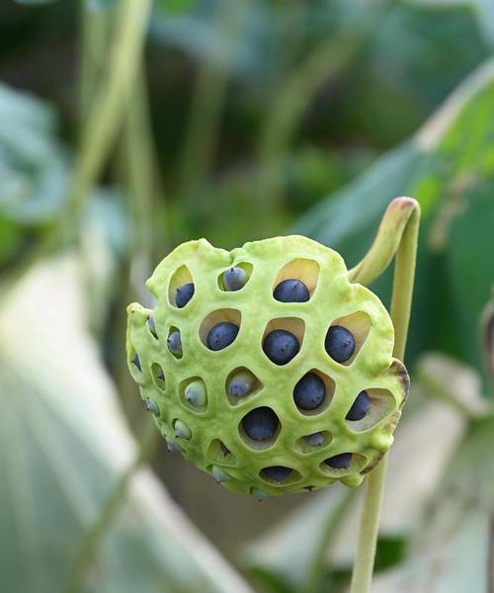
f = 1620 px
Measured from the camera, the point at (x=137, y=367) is 59.5 centimetres away.
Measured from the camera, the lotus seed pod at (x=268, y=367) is 55.0 centimetres away.
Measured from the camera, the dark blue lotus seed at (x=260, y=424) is 55.8 centimetres away.
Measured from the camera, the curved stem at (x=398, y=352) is 61.0 centimetres away.
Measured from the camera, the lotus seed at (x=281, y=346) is 55.1 centimetres away.
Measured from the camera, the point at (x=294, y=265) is 56.2 centimetres away.
